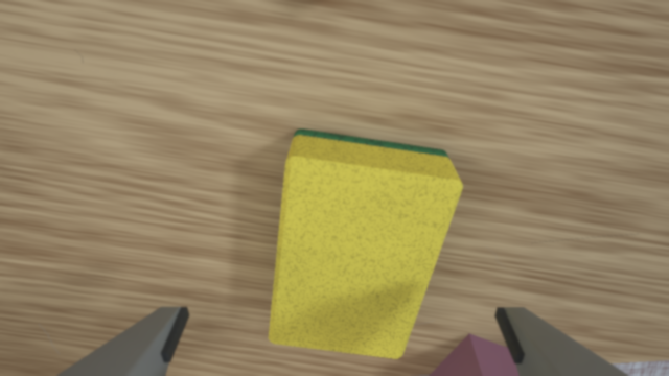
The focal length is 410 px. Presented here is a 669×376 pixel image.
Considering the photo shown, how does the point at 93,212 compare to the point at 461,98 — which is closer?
the point at 461,98

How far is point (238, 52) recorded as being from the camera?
0.483 feet

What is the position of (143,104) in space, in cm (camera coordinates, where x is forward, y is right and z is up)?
(15.8, -7.4, 3.2)

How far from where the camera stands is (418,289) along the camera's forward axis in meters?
0.165

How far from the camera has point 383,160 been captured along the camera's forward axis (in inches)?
5.74

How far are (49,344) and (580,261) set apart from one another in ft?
0.942

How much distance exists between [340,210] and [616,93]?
111 mm

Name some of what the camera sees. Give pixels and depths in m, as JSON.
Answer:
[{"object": "sponge", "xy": [358, 241], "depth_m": 0.153}]

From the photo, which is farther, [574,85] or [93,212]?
[93,212]

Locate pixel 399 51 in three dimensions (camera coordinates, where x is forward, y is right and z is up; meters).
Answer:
(0.145, 0.023, 0.049)

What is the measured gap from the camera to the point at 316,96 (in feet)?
0.507

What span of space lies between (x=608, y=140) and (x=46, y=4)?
214 mm

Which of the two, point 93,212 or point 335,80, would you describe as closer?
point 335,80

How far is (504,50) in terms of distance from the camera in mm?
144

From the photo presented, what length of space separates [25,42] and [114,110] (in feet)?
0.119

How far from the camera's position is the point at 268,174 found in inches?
6.79

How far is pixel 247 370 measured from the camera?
239 mm

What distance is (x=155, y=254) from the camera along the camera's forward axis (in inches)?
7.72
